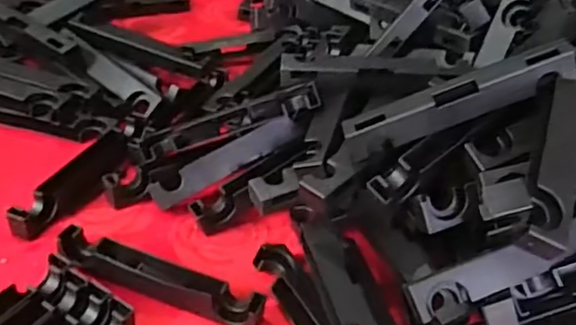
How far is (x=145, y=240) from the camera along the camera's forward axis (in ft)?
2.021

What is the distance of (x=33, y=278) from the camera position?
55.3 cm

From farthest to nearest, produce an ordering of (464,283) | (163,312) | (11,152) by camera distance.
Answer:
1. (11,152)
2. (163,312)
3. (464,283)

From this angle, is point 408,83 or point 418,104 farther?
point 408,83

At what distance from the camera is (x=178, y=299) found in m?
0.559

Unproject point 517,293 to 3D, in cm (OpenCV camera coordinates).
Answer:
(17.7, 10.1, 47.7)

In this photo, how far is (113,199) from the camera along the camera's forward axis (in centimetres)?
65.1

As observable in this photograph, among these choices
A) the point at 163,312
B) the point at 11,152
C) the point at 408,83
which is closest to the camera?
the point at 163,312

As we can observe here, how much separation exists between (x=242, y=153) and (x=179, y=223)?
9.7 centimetres

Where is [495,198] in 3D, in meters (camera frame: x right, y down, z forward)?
(0.150, 0.026, 0.446)

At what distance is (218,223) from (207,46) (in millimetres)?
344

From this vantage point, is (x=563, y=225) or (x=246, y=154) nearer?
(x=563, y=225)

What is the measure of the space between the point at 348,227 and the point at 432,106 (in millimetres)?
180

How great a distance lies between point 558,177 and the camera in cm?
44.9

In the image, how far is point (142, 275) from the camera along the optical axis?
567 millimetres

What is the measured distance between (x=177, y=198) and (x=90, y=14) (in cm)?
39.0

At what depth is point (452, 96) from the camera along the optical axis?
50.9cm

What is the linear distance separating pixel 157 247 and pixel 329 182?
190 mm

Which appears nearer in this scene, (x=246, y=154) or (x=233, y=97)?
(x=246, y=154)

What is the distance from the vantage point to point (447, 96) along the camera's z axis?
510 mm

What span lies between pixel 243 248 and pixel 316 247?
9.3cm

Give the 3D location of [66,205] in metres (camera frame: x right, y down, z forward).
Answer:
(-0.227, 0.044, 0.647)

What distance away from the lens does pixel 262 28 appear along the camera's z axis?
905mm
